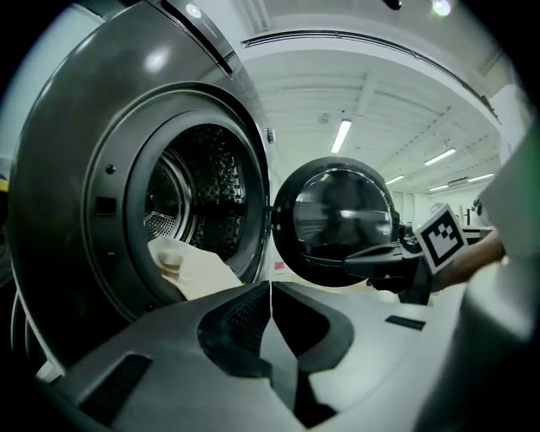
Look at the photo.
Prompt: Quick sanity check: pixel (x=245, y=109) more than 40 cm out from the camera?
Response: no

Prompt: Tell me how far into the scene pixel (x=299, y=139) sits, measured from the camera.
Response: 316 cm

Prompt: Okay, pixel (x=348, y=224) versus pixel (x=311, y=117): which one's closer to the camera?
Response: pixel (x=348, y=224)

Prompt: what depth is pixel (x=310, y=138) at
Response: 305 cm

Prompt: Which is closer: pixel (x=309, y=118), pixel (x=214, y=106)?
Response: pixel (x=214, y=106)

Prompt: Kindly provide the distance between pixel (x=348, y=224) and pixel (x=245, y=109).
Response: 43 cm

